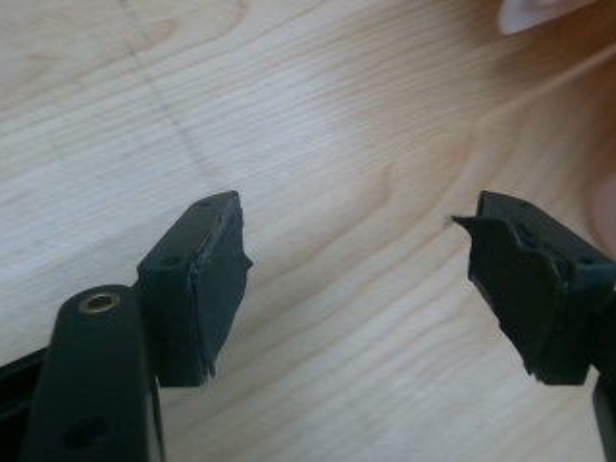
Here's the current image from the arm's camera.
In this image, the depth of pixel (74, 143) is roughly 15.1cm.
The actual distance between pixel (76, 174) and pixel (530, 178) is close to 19.3cm.
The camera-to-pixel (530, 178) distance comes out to 19.6cm.
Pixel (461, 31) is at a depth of 21.5cm.
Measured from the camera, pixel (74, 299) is 7.4cm away.
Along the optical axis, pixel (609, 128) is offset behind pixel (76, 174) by 7.3cm.
